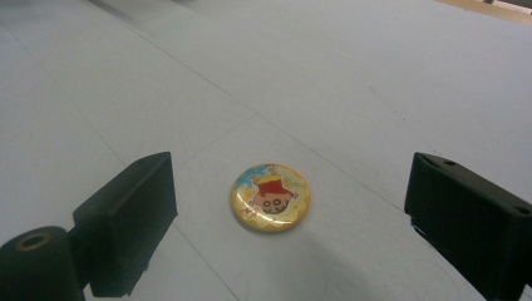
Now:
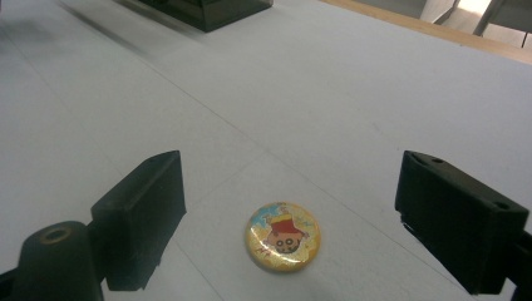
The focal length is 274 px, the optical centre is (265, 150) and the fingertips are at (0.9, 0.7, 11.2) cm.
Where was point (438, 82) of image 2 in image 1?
[440, 46]
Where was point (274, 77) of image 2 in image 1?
[266, 41]
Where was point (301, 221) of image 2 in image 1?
[290, 182]
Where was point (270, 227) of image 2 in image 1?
[257, 188]
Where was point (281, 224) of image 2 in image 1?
[268, 185]
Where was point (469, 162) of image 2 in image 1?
[471, 124]
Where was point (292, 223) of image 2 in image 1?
[281, 184]
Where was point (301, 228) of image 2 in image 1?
[290, 189]
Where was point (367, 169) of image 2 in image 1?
[362, 132]
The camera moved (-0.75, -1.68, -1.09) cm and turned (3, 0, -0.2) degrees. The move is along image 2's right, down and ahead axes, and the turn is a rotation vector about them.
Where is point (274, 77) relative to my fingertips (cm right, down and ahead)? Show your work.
In image 1: (266, 41)
Lens distortion: small
Without the rotation = (266, 41) rotated by (-3, 0, 0.2) degrees = (266, 57)
Parallax in y = 57 - 77 = -20 px
Pixels from centre = 57 - 150 = -93 px
Depth = (focal length * move down - pixels from centre * move ahead) / parallax = (274 * (-1.68) - (-93) * (-1.09)) / (-20) = (-460.32 - 101.37) / (-20) = -561.69 / (-20) = 28.1 cm
Right of the camera = (x - centre x) * depth / focal length = (274 - 265) * 28.1 / 274 = 0.9 cm
Down from the camera = (y - centre y) * depth / focal length = (77 - 150) * 28.1 / 274 = -7.5 cm
Offset = (right, down, depth) - fingertips = (0.9, -7.5, 28.1) - (0.9, 0.7, 11.2) = (0.0, -8.2, 16.9) cm
Between the fingers? no
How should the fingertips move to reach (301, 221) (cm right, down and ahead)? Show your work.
In image 1: (290, 182)
Lens distortion: small
Without the rotation = (290, 182) rotated by (-3, 0, 0.2) degrees = (290, 197)
Parallax in y = 197 - 221 = -24 px
Pixels from centre = 197 - 150 = 47 px
Depth = (focal length * move down - pixels from centre * move ahead) / parallax = (274 * (-1.68) - 47 * (-1.09)) / (-24) = (-460.32 - (-51.23)) / (-24) = -409.09 / (-24) = 17.0 cm
Right of the camera = (x - centre x) * depth / focal length = (301 - 265) * 17.0 / 274 = 2.2 cm
Down from the camera = (y - centre y) * depth / focal length = (221 - 150) * 17.0 / 274 = 4.4 cm
Offset = (right, down, depth) - fingertips = (2.2, 4.4, 17.0) - (0.9, 0.7, 11.2) = (1.3, 3.7, 5.8) cm
Between the fingers? no
